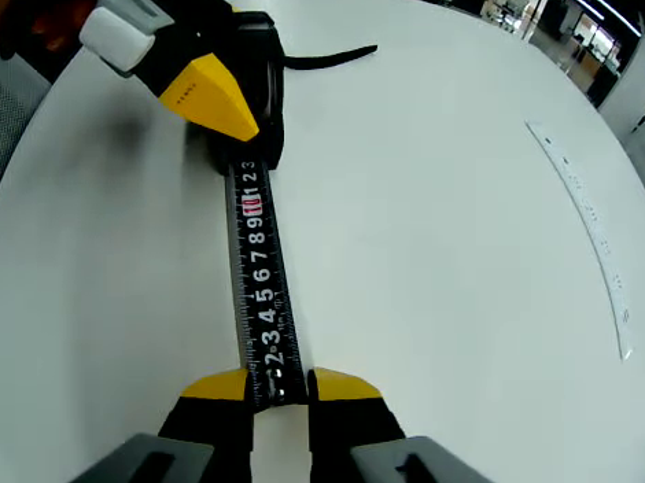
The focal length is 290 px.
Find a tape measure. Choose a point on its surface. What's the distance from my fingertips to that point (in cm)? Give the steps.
Where the fingertips would meet: pixel (292, 365), depth ≈ 12.5 cm
Tape measure: pixel (265, 319), depth ≈ 11.8 cm
Ahead = object depth - fingertip depth = 11.8 - 12.5 = -0.7 cm
Right of the fingertips ≈ -1.2 cm
Down from the fingertips ≈ -2.6 cm
Distance = √(ahead² + right² + down²) = √((-0.7)² + (-1.2)² + (-2.6)²) = 2.9 cm
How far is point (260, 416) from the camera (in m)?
0.11
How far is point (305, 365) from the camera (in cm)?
12.7
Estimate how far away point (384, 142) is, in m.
0.20
